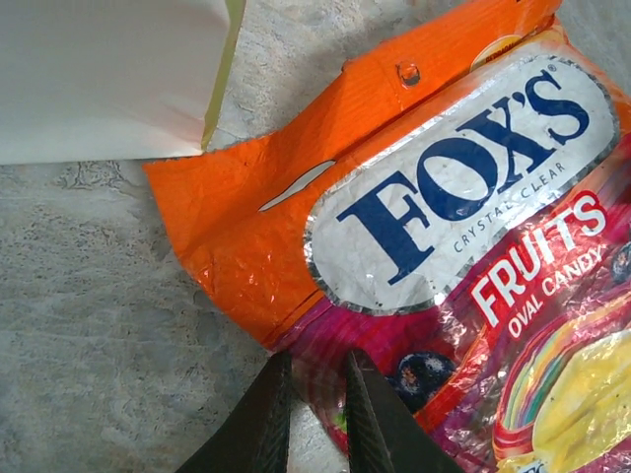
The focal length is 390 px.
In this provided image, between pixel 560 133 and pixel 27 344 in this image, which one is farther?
pixel 560 133

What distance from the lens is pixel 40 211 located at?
0.266 feet

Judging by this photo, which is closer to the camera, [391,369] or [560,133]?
[391,369]

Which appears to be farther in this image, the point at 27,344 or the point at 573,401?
the point at 573,401

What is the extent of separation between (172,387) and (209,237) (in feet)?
0.119

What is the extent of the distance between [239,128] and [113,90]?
0.035m

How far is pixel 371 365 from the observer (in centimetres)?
8.3

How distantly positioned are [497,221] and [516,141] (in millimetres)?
23

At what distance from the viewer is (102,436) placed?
8.4 cm

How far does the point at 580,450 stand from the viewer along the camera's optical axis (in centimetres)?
10.2

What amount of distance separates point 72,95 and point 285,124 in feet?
0.166

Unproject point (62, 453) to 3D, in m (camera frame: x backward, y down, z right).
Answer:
(-0.081, 0.045, -0.053)

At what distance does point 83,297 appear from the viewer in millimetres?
83

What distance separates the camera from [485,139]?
0.099 m

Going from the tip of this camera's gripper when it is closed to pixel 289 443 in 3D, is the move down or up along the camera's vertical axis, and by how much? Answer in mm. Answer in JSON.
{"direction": "down", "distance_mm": 20}

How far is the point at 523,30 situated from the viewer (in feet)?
0.361

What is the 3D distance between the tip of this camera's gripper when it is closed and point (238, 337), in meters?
0.022

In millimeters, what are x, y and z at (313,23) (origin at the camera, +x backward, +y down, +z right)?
(-108, -61, 0)

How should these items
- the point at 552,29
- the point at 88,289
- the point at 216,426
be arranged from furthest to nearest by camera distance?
the point at 552,29 > the point at 88,289 > the point at 216,426

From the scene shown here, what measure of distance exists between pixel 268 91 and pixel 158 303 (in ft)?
0.198

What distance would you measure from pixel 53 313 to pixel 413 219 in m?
0.082

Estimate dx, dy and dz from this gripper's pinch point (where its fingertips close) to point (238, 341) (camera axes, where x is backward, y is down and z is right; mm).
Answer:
(-1, -7, -20)

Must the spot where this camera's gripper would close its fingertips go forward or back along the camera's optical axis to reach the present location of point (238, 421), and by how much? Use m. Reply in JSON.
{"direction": "back", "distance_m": 0.028}

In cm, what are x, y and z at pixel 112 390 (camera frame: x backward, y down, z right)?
(-8.5, 3.4, -4.5)

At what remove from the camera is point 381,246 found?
9.0 cm

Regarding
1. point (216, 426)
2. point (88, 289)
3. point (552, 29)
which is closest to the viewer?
point (216, 426)

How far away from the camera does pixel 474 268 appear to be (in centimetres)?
9.4
